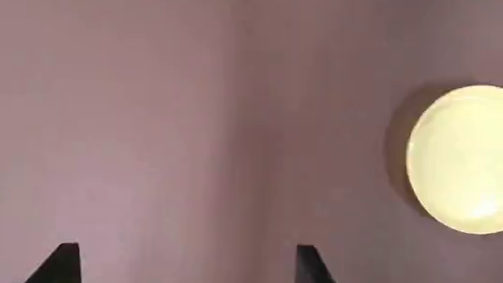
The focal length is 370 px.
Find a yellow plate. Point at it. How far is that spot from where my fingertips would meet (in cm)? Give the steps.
Where the fingertips would meet: at (190, 250), depth ≈ 15.6 cm
Yellow plate: at (459, 145), depth ≈ 46.8 cm
Forward = object depth - fingertip depth = 46.8 - 15.6 = 31.2 cm
Right of the fingertips ≈ 33.0 cm
Down from the fingertips ≈ -3.2 cm
Distance = √(forward² + right² + down²) = √(31.2² + 33.0² + (-3.2)²) = 45.5 cm
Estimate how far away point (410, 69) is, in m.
0.473
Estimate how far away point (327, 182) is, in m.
0.471
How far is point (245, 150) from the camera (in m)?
0.470
